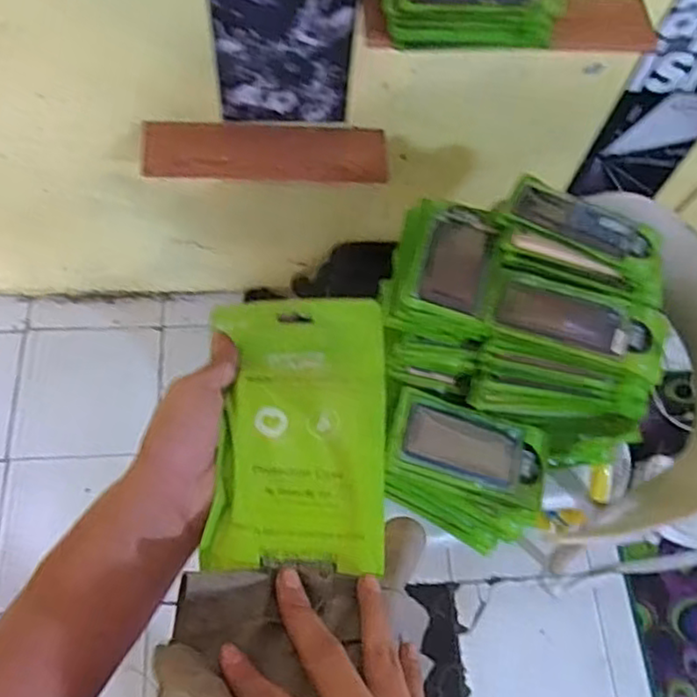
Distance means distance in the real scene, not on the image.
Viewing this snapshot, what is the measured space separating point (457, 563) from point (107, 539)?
112.3cm

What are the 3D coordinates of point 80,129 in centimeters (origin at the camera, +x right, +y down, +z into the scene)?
(-43.8, -35.8, 111.0)

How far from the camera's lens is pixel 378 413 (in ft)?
1.387

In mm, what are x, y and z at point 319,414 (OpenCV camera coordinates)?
(-17, 40, 413)

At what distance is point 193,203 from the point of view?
1.329 meters

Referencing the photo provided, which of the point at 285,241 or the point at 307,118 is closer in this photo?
the point at 307,118

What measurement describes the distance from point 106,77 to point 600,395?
2.796ft

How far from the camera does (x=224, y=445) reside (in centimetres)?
38.8

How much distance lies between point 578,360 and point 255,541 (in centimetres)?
57.4

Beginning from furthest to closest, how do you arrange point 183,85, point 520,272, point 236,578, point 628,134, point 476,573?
point 476,573 > point 628,134 > point 183,85 > point 520,272 > point 236,578

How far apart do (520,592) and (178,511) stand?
115.8 cm

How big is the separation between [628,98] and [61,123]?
928 millimetres

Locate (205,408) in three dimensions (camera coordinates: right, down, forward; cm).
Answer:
(-8.3, 3.5, 39.4)

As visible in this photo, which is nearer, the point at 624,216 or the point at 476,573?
the point at 624,216

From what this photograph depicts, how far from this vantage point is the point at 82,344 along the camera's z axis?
1.500 meters

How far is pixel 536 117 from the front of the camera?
1151 mm

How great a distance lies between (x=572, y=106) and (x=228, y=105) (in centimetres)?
56.7

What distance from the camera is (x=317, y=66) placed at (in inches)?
40.34

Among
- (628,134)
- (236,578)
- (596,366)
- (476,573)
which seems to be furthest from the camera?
(476,573)

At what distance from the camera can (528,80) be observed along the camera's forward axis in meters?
1.069

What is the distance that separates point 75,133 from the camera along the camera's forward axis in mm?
1117

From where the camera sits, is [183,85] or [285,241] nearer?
[183,85]

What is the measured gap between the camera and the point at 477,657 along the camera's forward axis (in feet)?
4.311
